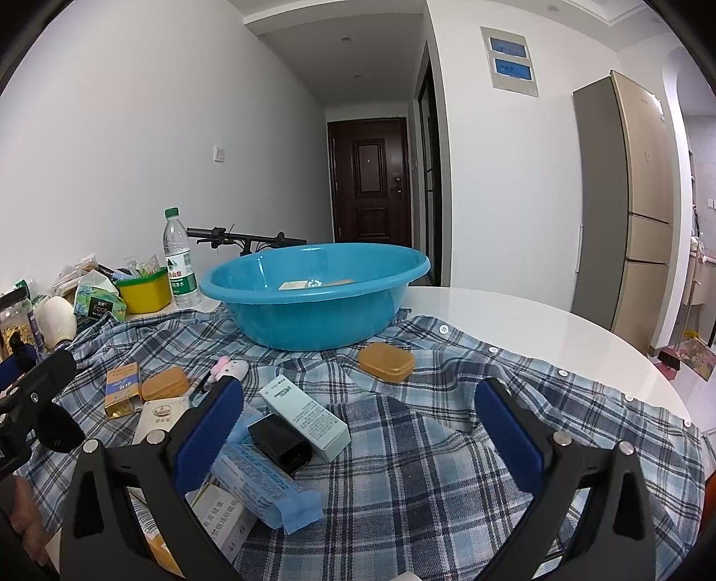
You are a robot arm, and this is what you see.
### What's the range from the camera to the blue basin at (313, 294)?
It's roughly 25.8 cm from the lens.

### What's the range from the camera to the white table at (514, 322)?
It's roughly 39.2 cm from the lens.

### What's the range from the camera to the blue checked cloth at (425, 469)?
It's roughly 16.2 cm from the lens.

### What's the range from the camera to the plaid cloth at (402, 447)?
It's roughly 18.8 cm from the lens.

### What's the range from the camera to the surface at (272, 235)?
It's roughly 205.3 cm from the lens.

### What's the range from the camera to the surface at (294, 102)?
It's roughly 228.7 cm from the lens.

